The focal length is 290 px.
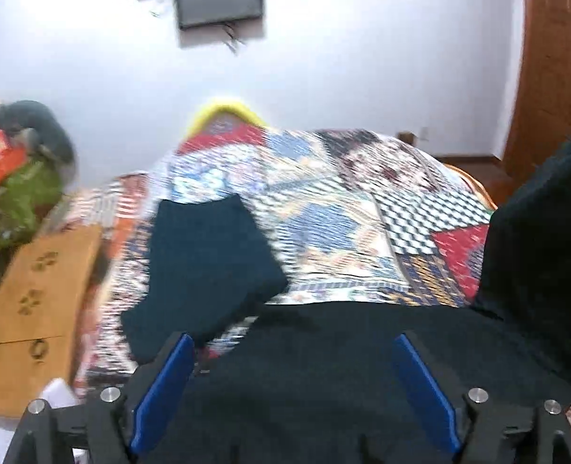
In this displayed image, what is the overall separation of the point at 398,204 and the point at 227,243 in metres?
0.311

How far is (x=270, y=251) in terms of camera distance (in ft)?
1.388

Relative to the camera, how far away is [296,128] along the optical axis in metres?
1.550

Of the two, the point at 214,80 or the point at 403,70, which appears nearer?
the point at 214,80

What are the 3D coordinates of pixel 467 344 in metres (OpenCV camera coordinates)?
(0.188, 0.112, 0.241)

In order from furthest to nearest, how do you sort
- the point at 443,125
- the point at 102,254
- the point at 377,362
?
the point at 443,125 > the point at 102,254 > the point at 377,362

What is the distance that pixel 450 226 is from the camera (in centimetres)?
47.9

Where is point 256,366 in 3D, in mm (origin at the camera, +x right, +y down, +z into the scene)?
(-28, 122, 245)

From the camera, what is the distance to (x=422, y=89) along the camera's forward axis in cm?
154.4

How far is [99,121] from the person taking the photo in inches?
47.60

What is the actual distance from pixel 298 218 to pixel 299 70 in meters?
1.201

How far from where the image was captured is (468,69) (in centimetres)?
148.7

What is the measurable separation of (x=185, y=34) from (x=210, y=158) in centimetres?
93.2

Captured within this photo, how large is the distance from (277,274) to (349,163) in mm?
409

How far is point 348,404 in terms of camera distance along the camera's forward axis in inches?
7.85

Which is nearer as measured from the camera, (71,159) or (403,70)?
(71,159)

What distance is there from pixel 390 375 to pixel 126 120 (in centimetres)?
155.8

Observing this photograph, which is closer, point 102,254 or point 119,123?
point 102,254

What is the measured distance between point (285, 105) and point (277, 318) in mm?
1402

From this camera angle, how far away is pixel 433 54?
1393 millimetres

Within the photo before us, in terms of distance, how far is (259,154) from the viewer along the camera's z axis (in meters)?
0.697

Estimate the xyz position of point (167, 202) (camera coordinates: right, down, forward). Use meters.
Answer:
(-0.241, -0.063, 0.559)

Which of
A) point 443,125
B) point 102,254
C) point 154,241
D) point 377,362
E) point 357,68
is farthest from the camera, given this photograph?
point 443,125
